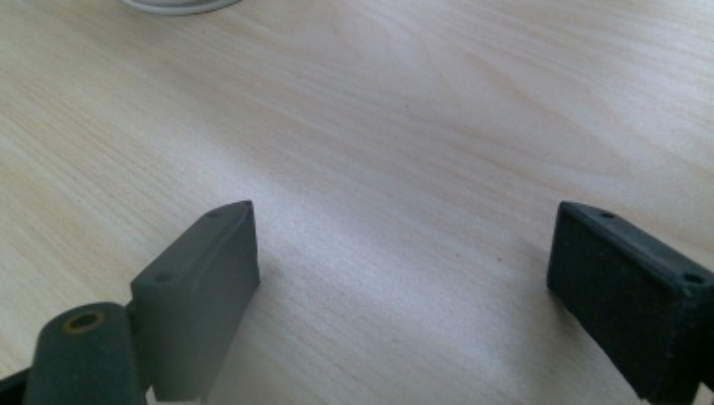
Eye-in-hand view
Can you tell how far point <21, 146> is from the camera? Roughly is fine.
approximately 5 inches
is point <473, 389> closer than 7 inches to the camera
yes
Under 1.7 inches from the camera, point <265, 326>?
no
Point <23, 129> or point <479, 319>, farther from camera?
point <23, 129>
